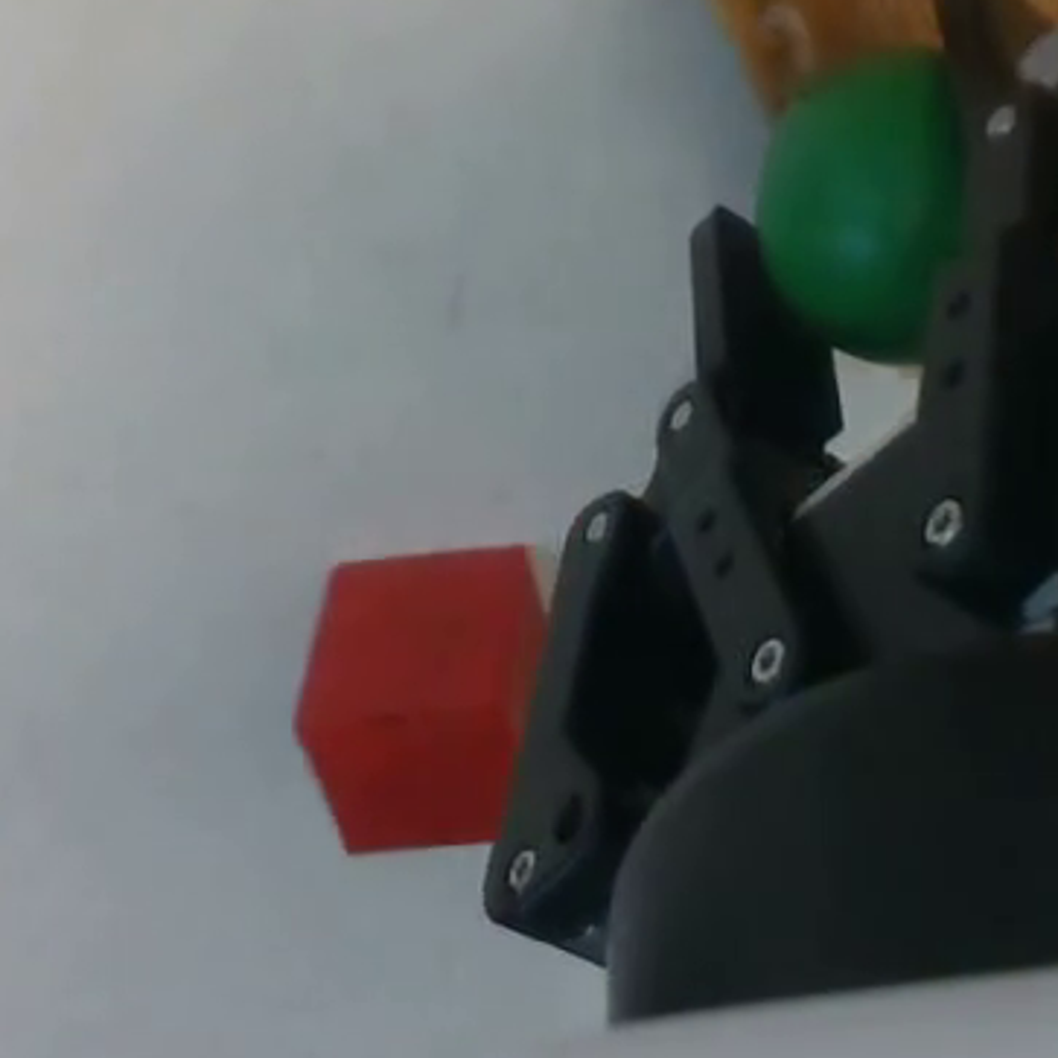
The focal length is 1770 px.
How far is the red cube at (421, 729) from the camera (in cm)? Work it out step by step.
Actual span ≈ 6.8 cm
Opposite edges: (421, 558), (421, 846)
Apparent span = 846 - 558 = 288 px
Depth = focal length × actual span / apparent span = 1770 × 6.8 / 288 = 41.8 cm
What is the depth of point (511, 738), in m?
0.397
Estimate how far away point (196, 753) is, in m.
0.482
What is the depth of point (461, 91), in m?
0.350
